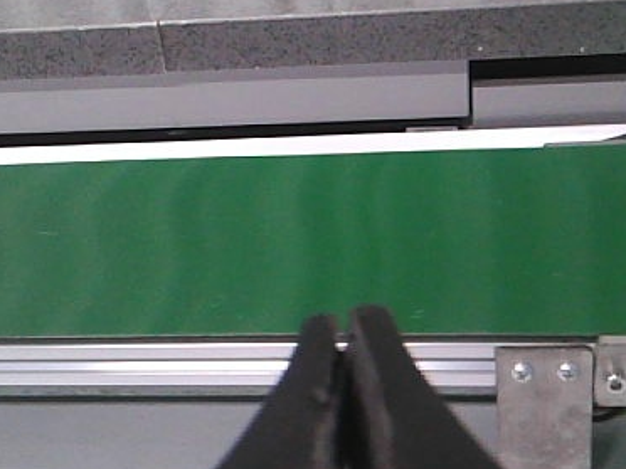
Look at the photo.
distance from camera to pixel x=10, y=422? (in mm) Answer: Estimated at 399 mm.
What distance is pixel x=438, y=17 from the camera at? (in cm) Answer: I'd estimate 56.0 cm.
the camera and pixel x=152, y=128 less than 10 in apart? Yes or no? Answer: no
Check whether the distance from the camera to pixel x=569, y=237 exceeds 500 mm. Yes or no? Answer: no
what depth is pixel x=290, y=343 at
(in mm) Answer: It's 312 mm away.
